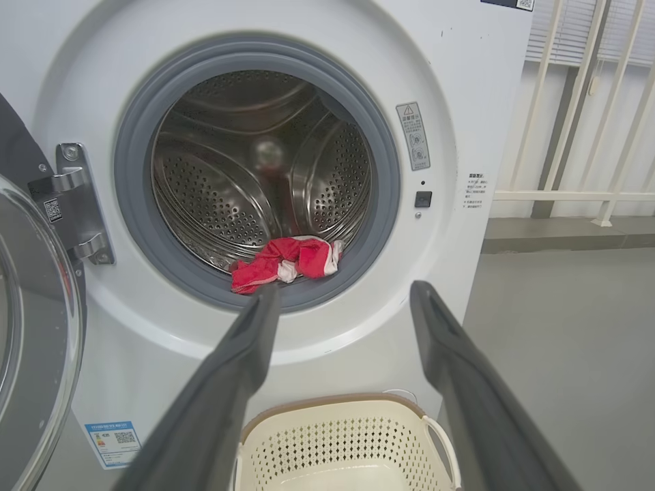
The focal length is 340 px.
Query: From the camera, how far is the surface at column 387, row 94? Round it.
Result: 37 cm
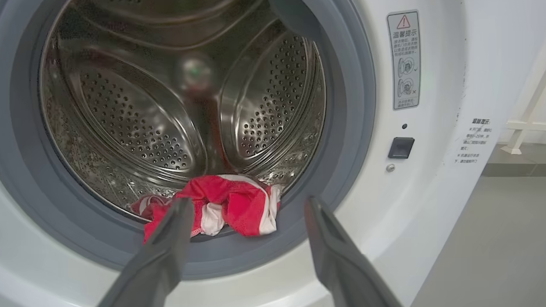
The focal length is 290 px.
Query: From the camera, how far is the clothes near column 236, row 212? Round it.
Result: 34 cm
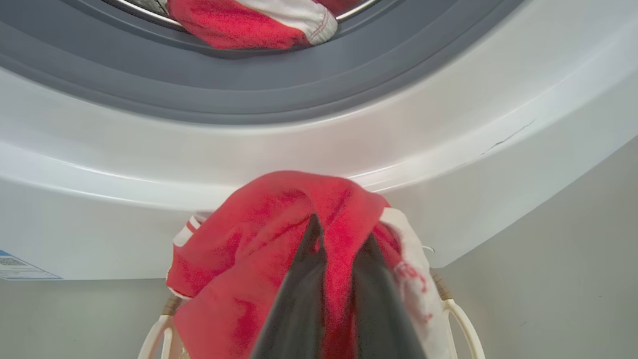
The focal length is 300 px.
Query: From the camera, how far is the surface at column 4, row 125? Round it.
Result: 18 cm
